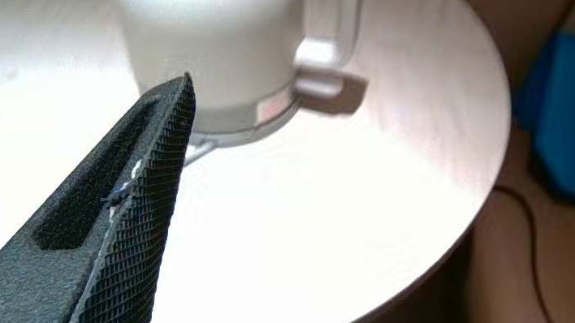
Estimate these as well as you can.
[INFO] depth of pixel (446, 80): 48.8 centimetres
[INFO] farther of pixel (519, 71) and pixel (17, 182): pixel (519, 71)
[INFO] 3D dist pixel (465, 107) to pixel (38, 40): 41.3 centimetres
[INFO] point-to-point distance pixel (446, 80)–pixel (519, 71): 50.7 centimetres
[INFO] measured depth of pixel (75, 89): 49.3 centimetres
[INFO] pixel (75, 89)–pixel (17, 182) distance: 10.1 centimetres
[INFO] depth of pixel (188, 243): 39.2 centimetres
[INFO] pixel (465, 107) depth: 46.4 centimetres
